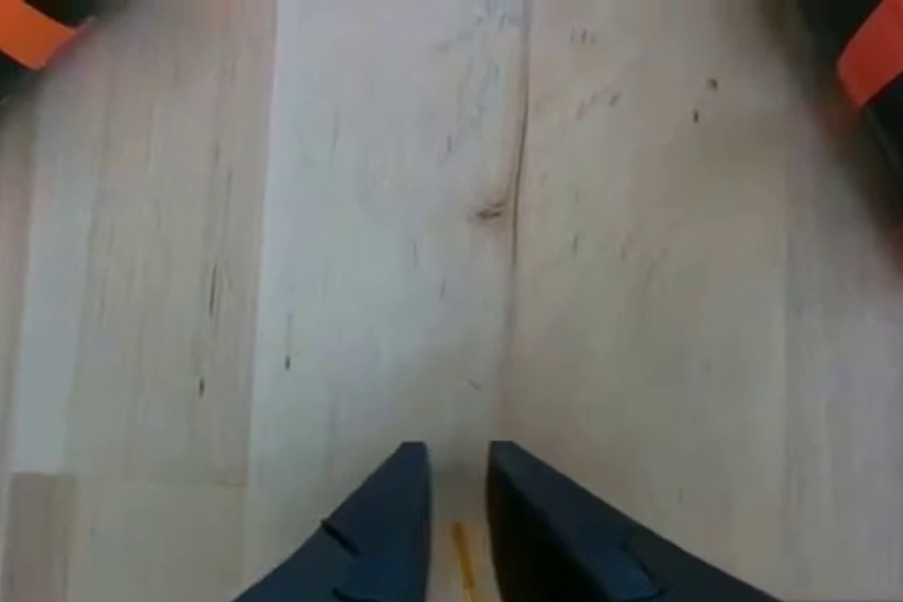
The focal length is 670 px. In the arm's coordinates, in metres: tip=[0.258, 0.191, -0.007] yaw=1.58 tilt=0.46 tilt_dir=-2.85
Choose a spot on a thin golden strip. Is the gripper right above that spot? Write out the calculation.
Thin golden strip: at (471, 562)
Spot straight below the gripper: (471, 475)
Gap right in the image ≈ 0.000 m
Gap up in the image ≈ -0.014 m
Image right, in the arm's axes = (cos(yaw), sin(yaw)) = (cos(1.58), sin(1.58)) = (-0.009, 1.000)
Image up, in the arm's axes = (-sin(yaw), cos(yaw)) = (-1.000, -0.009)
Move = gap right · image right + gap up · image up = 0.000 · (-0.009, 1.000) + (-0.014) · (-1.000, -0.009) = (0.014, 0.000) m
New position = tip + move = (0.258, 0.191) + (0.014, 0.000) = (0.272, 0.191) m
Distance to move = √(0.014² + 0.000²) = 0.014 m
Lined up (within 0.02 m)? 0.014 < 0.02, so yes
